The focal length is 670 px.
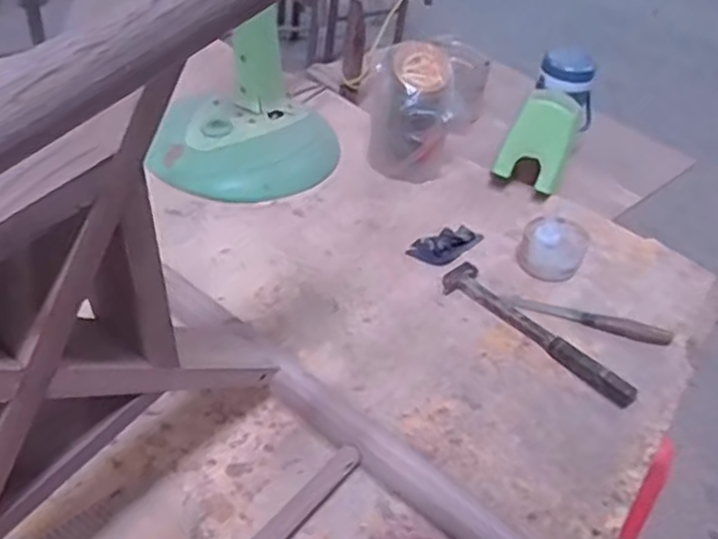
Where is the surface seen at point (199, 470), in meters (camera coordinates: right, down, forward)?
(-0.155, 0.196, 0.652)

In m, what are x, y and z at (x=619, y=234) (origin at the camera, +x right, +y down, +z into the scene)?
(0.404, -0.055, 1.039)

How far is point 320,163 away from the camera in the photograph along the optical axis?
3.601 ft

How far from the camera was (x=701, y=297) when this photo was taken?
0.955 m

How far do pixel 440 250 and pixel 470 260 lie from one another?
0.045m

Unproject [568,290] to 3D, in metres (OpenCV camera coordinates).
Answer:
(0.289, 0.028, 0.926)

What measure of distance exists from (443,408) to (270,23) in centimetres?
66.8

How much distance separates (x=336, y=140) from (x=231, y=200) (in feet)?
0.772

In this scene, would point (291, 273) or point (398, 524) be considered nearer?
point (398, 524)

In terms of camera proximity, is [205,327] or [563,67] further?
[563,67]

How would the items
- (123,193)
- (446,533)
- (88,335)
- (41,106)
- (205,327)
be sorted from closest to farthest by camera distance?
1. (41,106)
2. (123,193)
3. (88,335)
4. (446,533)
5. (205,327)

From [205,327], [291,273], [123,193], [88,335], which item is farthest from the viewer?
[291,273]

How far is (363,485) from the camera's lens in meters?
0.660

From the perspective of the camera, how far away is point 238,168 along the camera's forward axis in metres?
1.015

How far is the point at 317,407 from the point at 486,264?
381 mm

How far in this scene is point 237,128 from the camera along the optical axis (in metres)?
1.046

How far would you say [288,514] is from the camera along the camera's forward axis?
594mm

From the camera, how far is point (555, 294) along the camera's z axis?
91.5 centimetres

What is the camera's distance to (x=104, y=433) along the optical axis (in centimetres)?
47.4

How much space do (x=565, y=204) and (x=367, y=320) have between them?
408 mm

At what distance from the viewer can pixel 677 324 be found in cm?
90.7

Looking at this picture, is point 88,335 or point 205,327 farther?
point 205,327

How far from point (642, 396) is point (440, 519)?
1.083 feet
